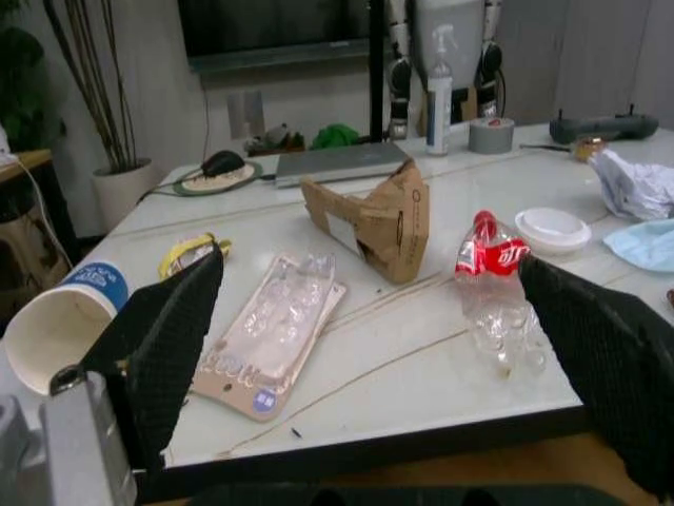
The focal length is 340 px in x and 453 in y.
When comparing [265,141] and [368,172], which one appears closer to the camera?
[368,172]

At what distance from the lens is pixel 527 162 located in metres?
0.75

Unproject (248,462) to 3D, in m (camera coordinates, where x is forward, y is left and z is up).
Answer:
(0.274, 0.071, -0.128)

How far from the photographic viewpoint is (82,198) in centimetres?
260.3

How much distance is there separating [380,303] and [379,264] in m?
0.05

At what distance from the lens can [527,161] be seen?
76.2cm

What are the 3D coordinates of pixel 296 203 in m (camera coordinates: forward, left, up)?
(0.675, 0.076, 0.071)

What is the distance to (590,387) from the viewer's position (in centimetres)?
9.2

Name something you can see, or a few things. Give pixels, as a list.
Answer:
- clear blister pack (277, 327)

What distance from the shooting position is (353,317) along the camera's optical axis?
1.288 feet

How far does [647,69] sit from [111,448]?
1.58 metres

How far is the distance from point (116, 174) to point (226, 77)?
0.89m

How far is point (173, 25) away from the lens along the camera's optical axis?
228.8 cm

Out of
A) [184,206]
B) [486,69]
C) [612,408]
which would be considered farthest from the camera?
[486,69]

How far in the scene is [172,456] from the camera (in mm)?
273

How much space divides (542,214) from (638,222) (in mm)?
141

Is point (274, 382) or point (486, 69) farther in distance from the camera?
point (486, 69)

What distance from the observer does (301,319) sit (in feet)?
1.25
